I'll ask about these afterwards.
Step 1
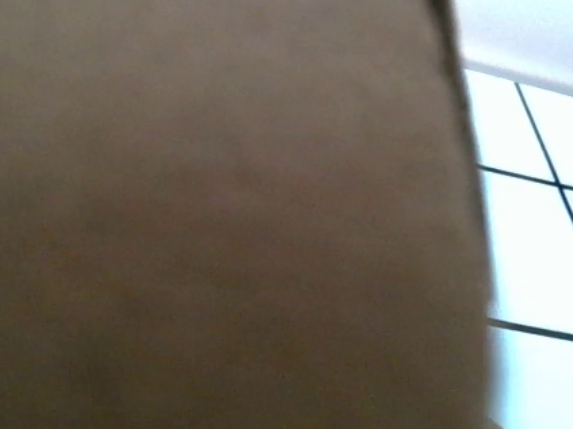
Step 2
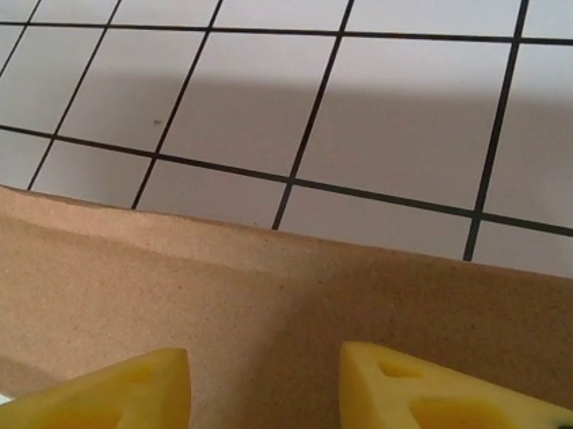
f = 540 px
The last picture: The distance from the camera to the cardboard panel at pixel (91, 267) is 12.6 cm.
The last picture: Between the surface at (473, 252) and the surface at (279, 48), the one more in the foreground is the surface at (473, 252).
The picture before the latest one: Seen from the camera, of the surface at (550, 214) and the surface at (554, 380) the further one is the surface at (550, 214).
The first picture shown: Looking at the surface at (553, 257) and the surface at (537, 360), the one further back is the surface at (553, 257).
